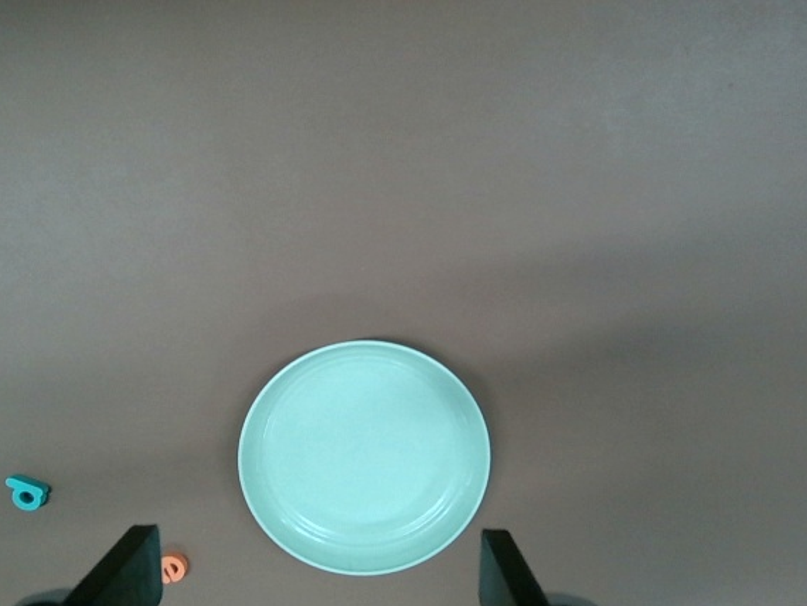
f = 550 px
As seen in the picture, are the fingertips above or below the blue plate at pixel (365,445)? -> The fingertips appear below the blue plate at pixel (365,445) in the picture.
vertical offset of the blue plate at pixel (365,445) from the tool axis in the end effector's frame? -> The up/down move of the end effector in its own frame that lines it up with the blue plate at pixel (365,445) is 5.7cm down.
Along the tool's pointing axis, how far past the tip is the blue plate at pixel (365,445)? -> Along the tool axis, the blue plate at pixel (365,445) sits beyond the tool tip by 27.9cm.
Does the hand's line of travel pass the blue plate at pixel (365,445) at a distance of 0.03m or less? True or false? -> false
